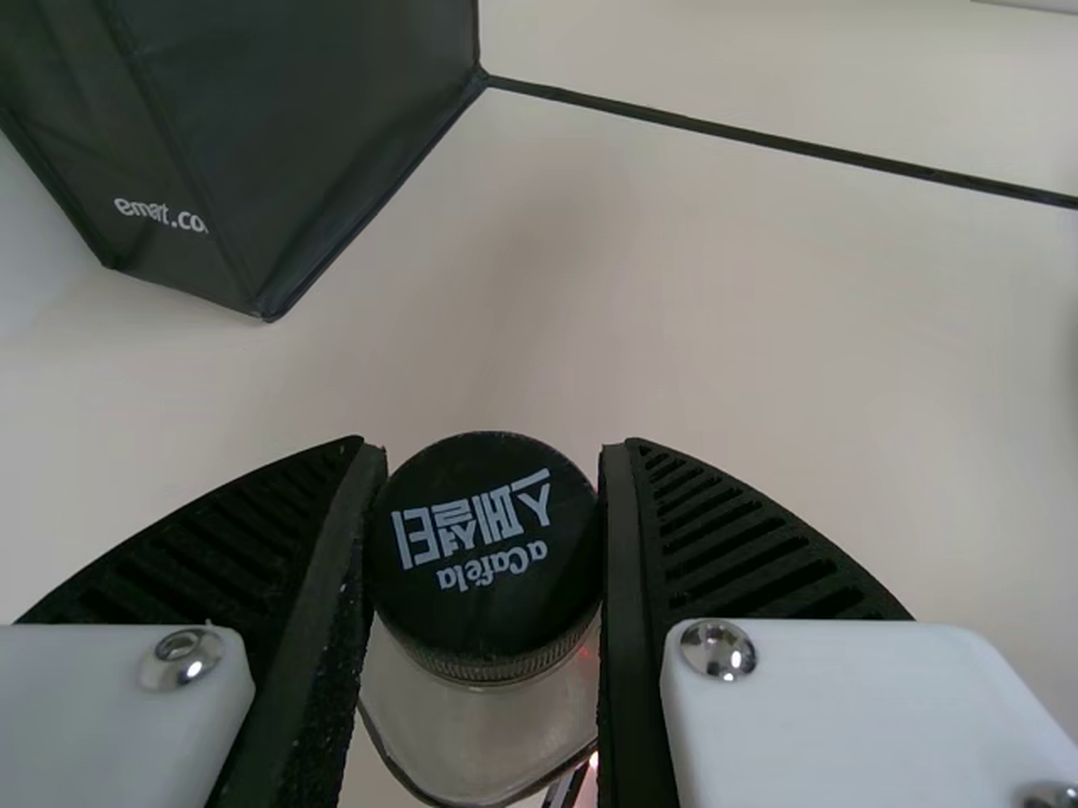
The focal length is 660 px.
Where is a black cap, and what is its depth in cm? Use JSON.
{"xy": [484, 554], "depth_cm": 10.3}
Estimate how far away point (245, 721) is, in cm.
6.7
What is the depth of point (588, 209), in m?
0.432
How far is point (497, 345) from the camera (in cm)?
36.5
